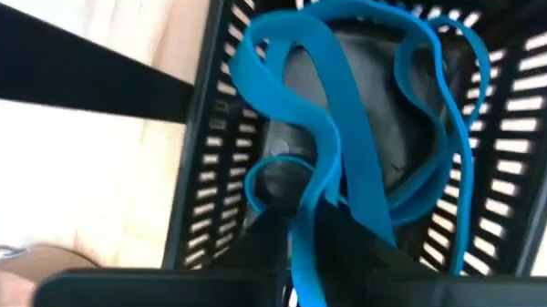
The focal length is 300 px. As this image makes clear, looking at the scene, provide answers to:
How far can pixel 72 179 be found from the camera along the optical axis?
177 mm

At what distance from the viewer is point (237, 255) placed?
63 millimetres

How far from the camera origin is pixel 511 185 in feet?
0.323

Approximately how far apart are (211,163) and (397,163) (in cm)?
8.6

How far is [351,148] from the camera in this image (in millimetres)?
126

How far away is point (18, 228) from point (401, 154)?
0.236 m

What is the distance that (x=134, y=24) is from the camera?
0.536 feet

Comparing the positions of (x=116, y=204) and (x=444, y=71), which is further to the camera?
(x=116, y=204)

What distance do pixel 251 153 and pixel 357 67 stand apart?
6.6 centimetres

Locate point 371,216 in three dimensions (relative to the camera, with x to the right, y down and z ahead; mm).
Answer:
(40, 26, 121)

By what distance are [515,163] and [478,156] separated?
18 millimetres

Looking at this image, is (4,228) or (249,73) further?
(4,228)

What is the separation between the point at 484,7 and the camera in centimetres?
11.3

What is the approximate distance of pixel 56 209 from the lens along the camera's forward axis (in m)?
0.180

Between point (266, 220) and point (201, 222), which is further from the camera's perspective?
point (201, 222)

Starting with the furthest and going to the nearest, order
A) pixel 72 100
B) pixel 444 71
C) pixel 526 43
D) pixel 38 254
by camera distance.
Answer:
pixel 38 254, pixel 444 71, pixel 526 43, pixel 72 100

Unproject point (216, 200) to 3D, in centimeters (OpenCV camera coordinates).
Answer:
(-2.5, 2.1, 12.9)

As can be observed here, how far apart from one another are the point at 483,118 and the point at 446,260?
60mm

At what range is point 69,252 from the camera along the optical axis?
0.589 ft

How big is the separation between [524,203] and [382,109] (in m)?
0.066

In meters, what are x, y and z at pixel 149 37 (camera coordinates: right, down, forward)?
(-0.069, -0.064, 0.162)

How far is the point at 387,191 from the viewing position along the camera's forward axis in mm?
143

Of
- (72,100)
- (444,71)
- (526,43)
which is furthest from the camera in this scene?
(444,71)
